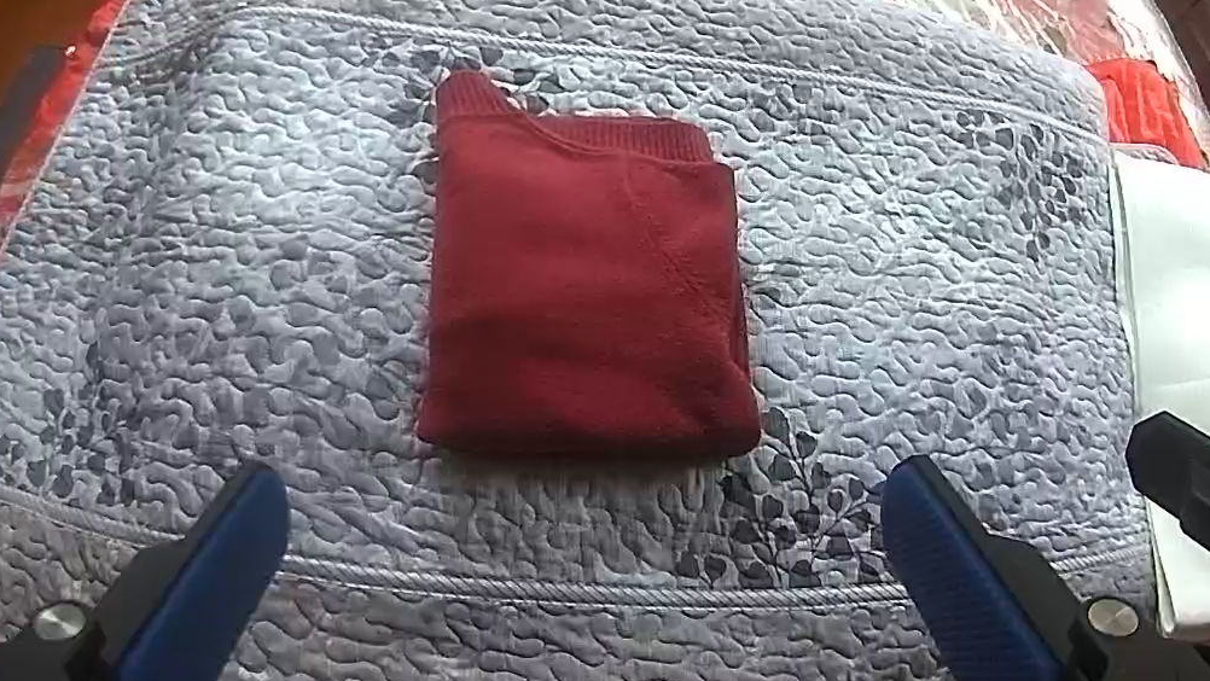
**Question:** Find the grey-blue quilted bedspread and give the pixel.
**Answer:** <222, 274>

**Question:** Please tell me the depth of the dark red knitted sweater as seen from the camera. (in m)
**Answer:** 0.521m

